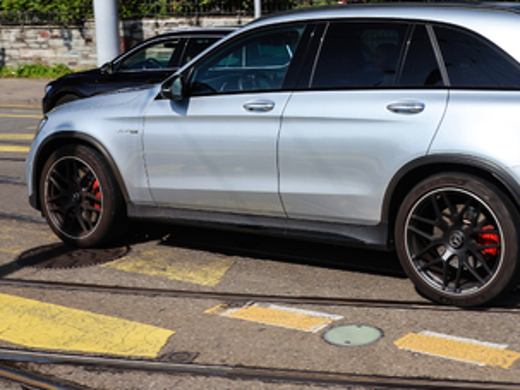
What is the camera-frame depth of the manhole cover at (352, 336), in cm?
453.9
